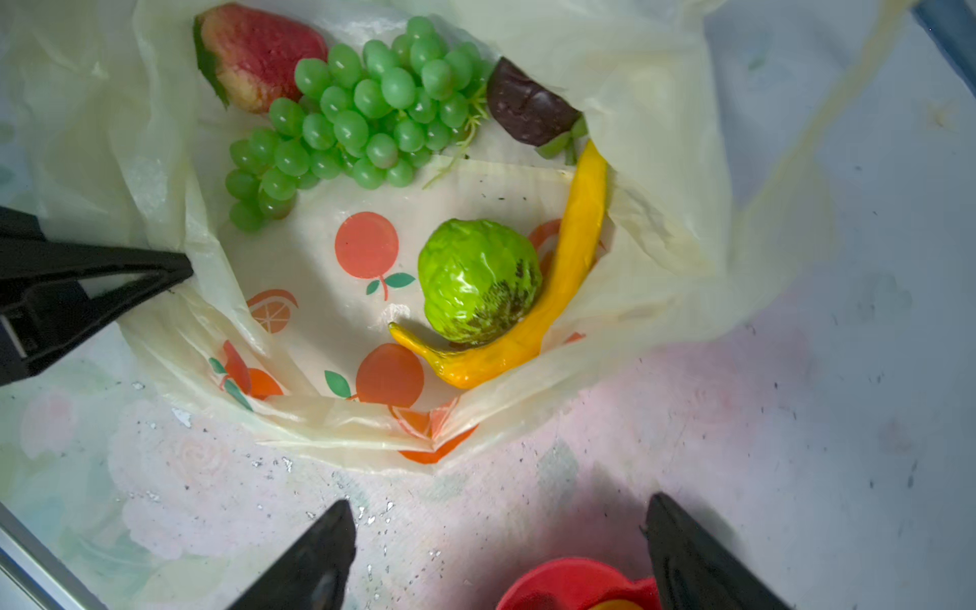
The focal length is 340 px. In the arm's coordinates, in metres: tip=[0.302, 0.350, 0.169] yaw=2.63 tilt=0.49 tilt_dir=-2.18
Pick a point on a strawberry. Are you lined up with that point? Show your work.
Strawberry: pixel (258, 52)
Spot straight below the gripper: (484, 432)
Gap right in the picture: about -0.127 m
Gap up in the picture: about 0.194 m
Picture right, in the arm's axes = (cos(yaw), sin(yaw)) = (cos(2.63), sin(2.63)) = (-0.872, 0.490)
Picture up, in the arm's axes = (-sin(yaw), cos(yaw)) = (-0.490, -0.872)
Move = gap right * picture right + gap up * picture up = -0.127 * (-0.872, 0.490) + 0.194 * (-0.490, -0.872) = (0.016, -0.231) m
Goal = tip + move = (0.302, 0.350) + (0.016, -0.231) = (0.318, 0.119) m
Length of the move = sqrt(0.016^2 + (-0.231)^2) = 0.232 m
Lined up (within 0.02 m)? 0.232 >= 0.02, so no
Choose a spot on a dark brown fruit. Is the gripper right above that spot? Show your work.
Dark brown fruit: pixel (528, 110)
Spot straight below the gripper: (484, 432)
Gap right in the picture: about 0.027 m
Gap up in the picture: about 0.169 m
Picture right, in the arm's axes = (cos(yaw), sin(yaw)) = (cos(2.63), sin(2.63)) = (-0.872, 0.490)
Picture up, in the arm's axes = (-sin(yaw), cos(yaw)) = (-0.490, -0.872)
Move = gap right * picture right + gap up * picture up = 0.027 * (-0.872, 0.490) + 0.169 * (-0.490, -0.872) = (-0.106, -0.134) m
Goal = tip + move = (0.302, 0.350) + (-0.106, -0.134) = (0.196, 0.216) m
Length of the move = sqrt((-0.106)^2 + (-0.134)^2) = 0.171 m
Lined up (within 0.02 m)? 0.171 >= 0.02, so no
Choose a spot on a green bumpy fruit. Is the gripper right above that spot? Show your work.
Green bumpy fruit: pixel (475, 279)
Spot straight below the gripper: (484, 432)
Gap right in the picture: about -0.004 m
Gap up in the picture: about 0.071 m
Picture right, in the arm's axes = (cos(yaw), sin(yaw)) = (cos(2.63), sin(2.63)) = (-0.872, 0.490)
Picture up, in the arm's axes = (-sin(yaw), cos(yaw)) = (-0.490, -0.872)
Move = gap right * picture right + gap up * picture up = -0.004 * (-0.872, 0.490) + 0.071 * (-0.490, -0.872) = (-0.031, -0.064) m
Goal = tip + move = (0.302, 0.350) + (-0.031, -0.064) = (0.271, 0.286) m
Length of the move = sqrt((-0.031)^2 + (-0.064)^2) = 0.071 m
Lined up (within 0.02 m)? 0.071 >= 0.02, so no
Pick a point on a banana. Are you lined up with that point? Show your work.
Banana: pixel (570, 253)
Spot straight below the gripper: (484, 432)
Gap right in the picture: about 0.056 m
Gap up in the picture: about 0.092 m
Picture right, in the arm's axes = (cos(yaw), sin(yaw)) = (cos(2.63), sin(2.63)) = (-0.872, 0.490)
Picture up, in the arm's axes = (-sin(yaw), cos(yaw)) = (-0.490, -0.872)
Move = gap right * picture right + gap up * picture up = 0.056 * (-0.872, 0.490) + 0.092 * (-0.490, -0.872) = (-0.094, -0.053) m
Goal = tip + move = (0.302, 0.350) + (-0.094, -0.053) = (0.208, 0.297) m
Length of the move = sqrt((-0.094)^2 + (-0.053)^2) = 0.108 m
Lined up (within 0.02 m)? 0.108 >= 0.02, so no
